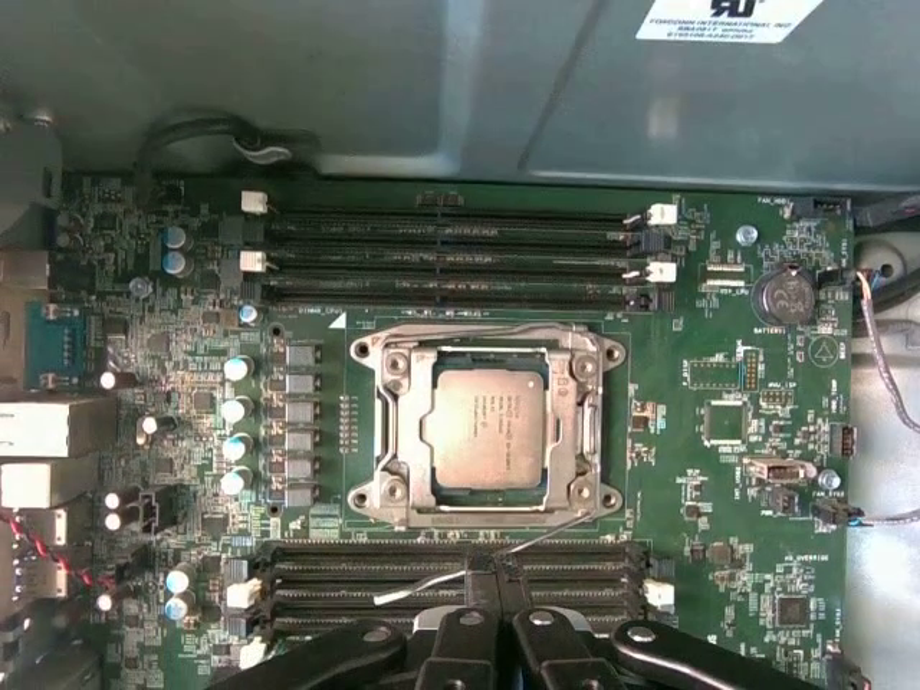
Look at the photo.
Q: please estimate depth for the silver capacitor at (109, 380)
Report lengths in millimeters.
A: Depth: 195 mm.
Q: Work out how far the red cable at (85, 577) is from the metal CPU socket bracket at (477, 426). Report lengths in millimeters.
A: I'd say 137 mm.
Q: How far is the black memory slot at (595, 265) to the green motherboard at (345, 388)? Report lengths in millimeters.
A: About 104 mm apart.
